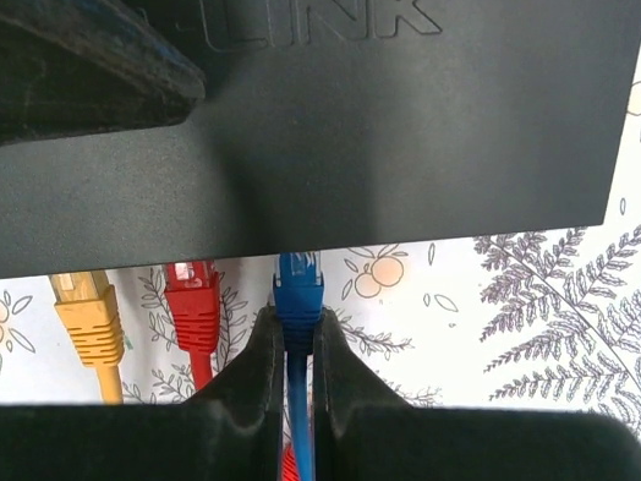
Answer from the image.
- d(the yellow plug near 92,315, the blue plug near 297,287): 5.4 cm
- depth to the red plug near 193,301: 12.4 cm
- closer to camera (the blue plug near 297,287 vs the spot at 239,406): The spot at 239,406
